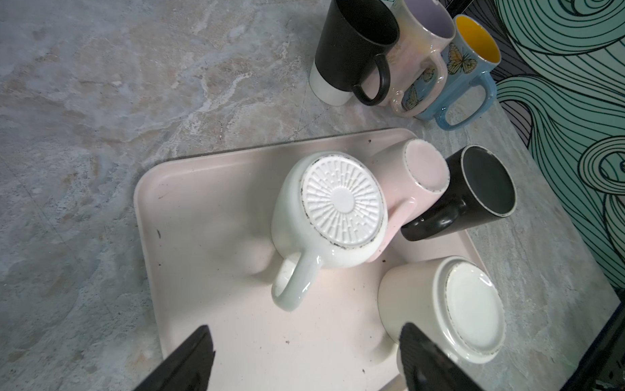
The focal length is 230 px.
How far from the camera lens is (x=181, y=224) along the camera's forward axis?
0.208 metres

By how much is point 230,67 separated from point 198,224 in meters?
0.201

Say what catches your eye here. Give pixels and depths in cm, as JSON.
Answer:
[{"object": "pink mug", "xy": [426, 167], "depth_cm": 20.7}, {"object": "black mug", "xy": [487, 185], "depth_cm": 24.1}, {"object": "pink tray", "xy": [196, 206], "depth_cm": 21.9}, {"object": "cream mug", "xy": [473, 310], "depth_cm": 19.7}]

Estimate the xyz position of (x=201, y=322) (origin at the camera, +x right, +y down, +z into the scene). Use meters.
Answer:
(-0.094, 0.101, 0.186)

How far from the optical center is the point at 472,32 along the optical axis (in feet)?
1.159

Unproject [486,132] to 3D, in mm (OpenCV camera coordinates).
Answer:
(355, -120, 482)

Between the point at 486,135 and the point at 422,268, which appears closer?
the point at 422,268

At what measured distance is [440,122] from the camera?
0.389 meters

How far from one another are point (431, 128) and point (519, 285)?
272 mm

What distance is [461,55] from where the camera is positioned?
0.317 meters

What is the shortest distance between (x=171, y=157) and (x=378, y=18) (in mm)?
297

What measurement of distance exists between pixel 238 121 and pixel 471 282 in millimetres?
288

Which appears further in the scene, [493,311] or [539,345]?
[539,345]

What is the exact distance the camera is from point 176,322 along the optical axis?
18.0 cm

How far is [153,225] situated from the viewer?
0.199 metres

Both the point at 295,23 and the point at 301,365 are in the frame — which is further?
the point at 295,23

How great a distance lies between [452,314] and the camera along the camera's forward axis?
18.7cm

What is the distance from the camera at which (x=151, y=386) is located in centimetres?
6.1
